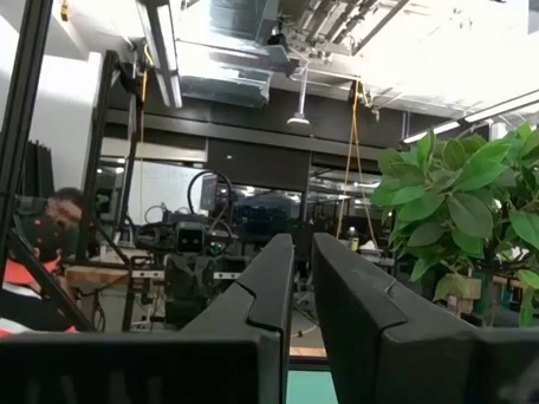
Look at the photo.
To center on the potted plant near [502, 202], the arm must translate right.
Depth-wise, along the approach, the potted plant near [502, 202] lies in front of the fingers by twenty-two centimetres.
